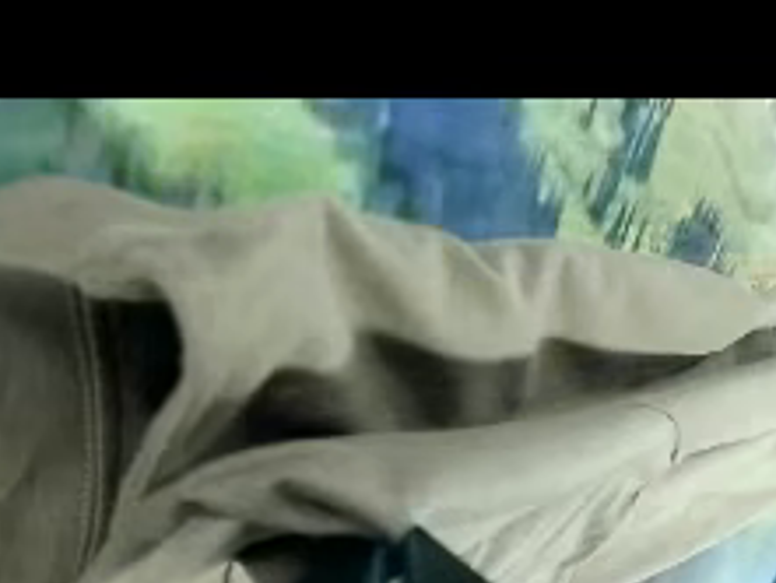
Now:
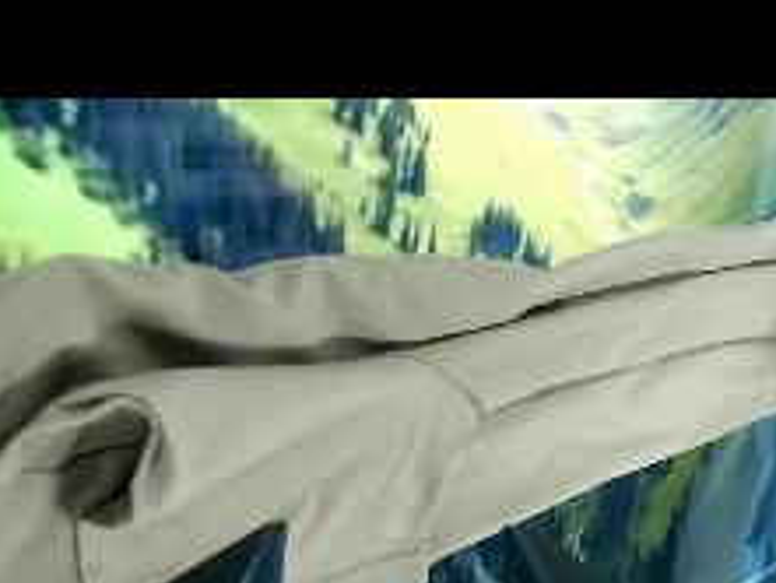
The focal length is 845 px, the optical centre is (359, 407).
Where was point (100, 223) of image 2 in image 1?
[312, 148]
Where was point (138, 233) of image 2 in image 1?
[355, 169]
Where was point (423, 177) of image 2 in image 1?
[651, 160]
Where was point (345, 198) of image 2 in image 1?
[574, 170]
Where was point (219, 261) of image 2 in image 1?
[431, 224]
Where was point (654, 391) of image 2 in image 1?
out of view
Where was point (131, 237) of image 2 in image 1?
[346, 172]
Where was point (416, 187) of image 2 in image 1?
[641, 171]
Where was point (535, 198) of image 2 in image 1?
[741, 206]
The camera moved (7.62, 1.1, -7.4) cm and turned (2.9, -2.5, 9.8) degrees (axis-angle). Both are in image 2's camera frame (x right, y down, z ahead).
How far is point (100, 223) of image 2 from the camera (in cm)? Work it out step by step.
Same point in image 1: (312, 148)
Lens distortion: small
Without the rotation = (312, 148) rotated by (-2.9, 2.5, -9.8) degrees = (310, 203)
Parallax in x = 310 - 100 = 210 px
Pixels from centre = 310 - 359 = -49 px
Depth = (focal length * move right - pixels from centre * move ahead) / parallax = (845 * 7.62 - (-49) * (-7.4)) / 210 = (6438.9 - 362.6) / 210 = 6076.3 / 210 = 28.9 cm
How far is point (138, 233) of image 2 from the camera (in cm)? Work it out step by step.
Same point in image 1: (355, 169)
Lens distortion: small
Without the rotation = (355, 169) rotated by (-2.9, 2.5, -9.8) degrees = (355, 215)
Parallax in x = 355 - 138 = 217 px
Pixels from centre = 355 - 359 = -4 px
Depth = (focal length * move right - pixels from centre * move ahead) / parallax = (845 * 7.62 - (-4) * (-7.4)) / 217 = (6438.9 - 29.6) / 217 = 6409.3 / 217 = 29.5 cm
